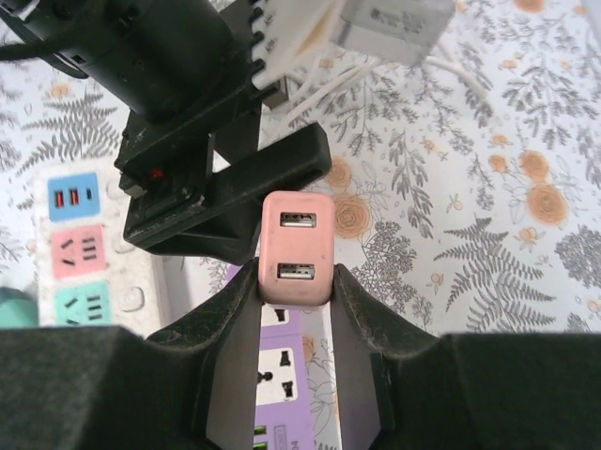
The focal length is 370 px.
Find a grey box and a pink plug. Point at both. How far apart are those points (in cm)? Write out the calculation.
Grey box: at (394, 22), depth: about 13.4 cm
Pink plug: at (296, 246), depth: about 12.6 cm
Offset across the image: about 8.9 cm
Depth offset = 13.4 - 12.6 = 0.8 cm
Straight-line distance = sqrt(offset across the image^2 + depth offset^2) = sqrt(8.9^2 + 0.8^2) = 8.9 cm
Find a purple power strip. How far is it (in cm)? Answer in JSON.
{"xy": [280, 368], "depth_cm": 24.8}
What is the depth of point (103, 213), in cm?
26.7
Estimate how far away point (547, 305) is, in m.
0.317
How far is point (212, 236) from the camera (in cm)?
18.9
